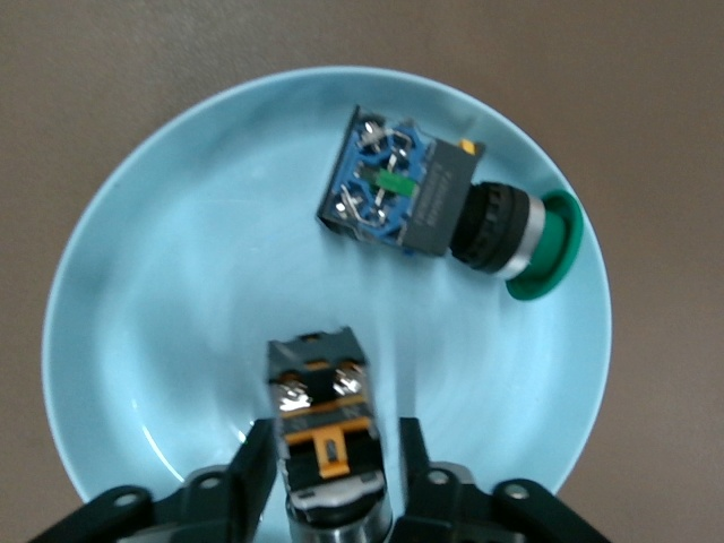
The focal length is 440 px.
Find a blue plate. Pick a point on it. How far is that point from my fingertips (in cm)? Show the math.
Where the fingertips would meet: at (338, 442), depth: about 16.4 cm
Blue plate: at (199, 259), depth: about 14.3 cm
Forward = object depth - fingertip depth = 14.3 - 16.4 = -2.1 cm
Right of the fingertips: about -4.4 cm
Down from the fingertips: about -6.8 cm
Straight-line distance = sqrt(forward^2 + right^2 + down^2) = sqrt((-2.1)^2 + (-4.4)^2 + (-6.8)^2) = 8.4 cm
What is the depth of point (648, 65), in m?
0.166
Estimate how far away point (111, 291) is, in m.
0.137
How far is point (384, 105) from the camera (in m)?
0.139
